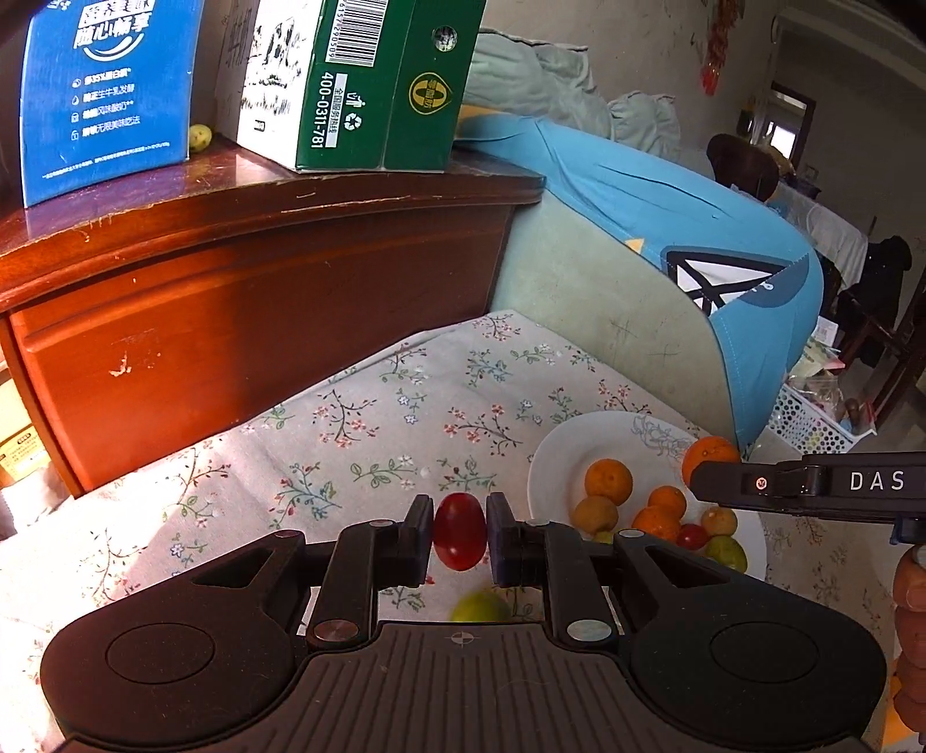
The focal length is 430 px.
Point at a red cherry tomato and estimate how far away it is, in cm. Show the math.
Position in the image: (458, 521)
Edge pixels: (459, 492), (459, 570)
Apparent size = 570 - 492 = 78 px
Real size: about 2.7 cm
Depth = focal length * real size / apparent size = 430 * 2.7 / 78 = 14.9 cm
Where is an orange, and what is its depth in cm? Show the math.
Position in the image: (609, 479)
Edge pixels: (604, 496), (616, 460)
Apparent size = sqrt((616 - 604)^2 + (496 - 460)^2) = 38 px
Real size: about 2.6 cm
Depth = focal length * real size / apparent size = 430 * 2.6 / 38 = 29.4 cm
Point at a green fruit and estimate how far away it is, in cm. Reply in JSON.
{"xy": [724, 550], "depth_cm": 24.3}
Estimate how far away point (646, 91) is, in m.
1.076
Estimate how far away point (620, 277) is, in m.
0.385
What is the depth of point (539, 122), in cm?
39.0
